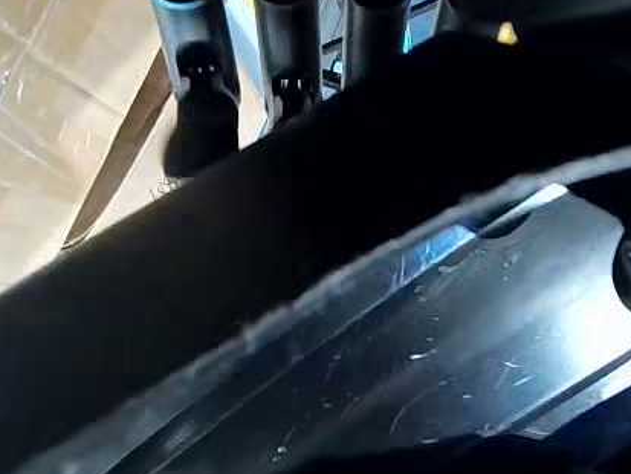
**Question:** Give me the depth of pixel column 243, row 214.
1) 2.5 in 2) 4.6 in
**Answer:** 1

**Question:** How far is pixel column 595, row 350 from where the picture was taken?
1) 5.4 in 2) 2.6 in
**Answer:** 1

**Question:** nearer the camera? pixel column 488, row 375 or pixel column 83, row 344
1) pixel column 488, row 375 2) pixel column 83, row 344
**Answer:** 2

**Question:** What is the distance between the camera and pixel column 269, row 265?
1) 19.5 in 2) 4.8 in 3) 2.4 in 4) 9.6 in
**Answer:** 3

**Question:** Please tell me whether pixel column 353, row 404 or pixel column 220, row 191 is farther from the camera.
1) pixel column 353, row 404 2) pixel column 220, row 191
**Answer:** 1

**Question:** If you stretched a string from pixel column 83, row 344 straight to pixel column 269, row 265, how long would it be (inches)?
**Answer:** 1.0 in

**Question:** Report the point-to-point distance between pixel column 353, row 404 and pixel column 488, row 375.
1) 1.6 in 2) 0.9 in
**Answer:** 1

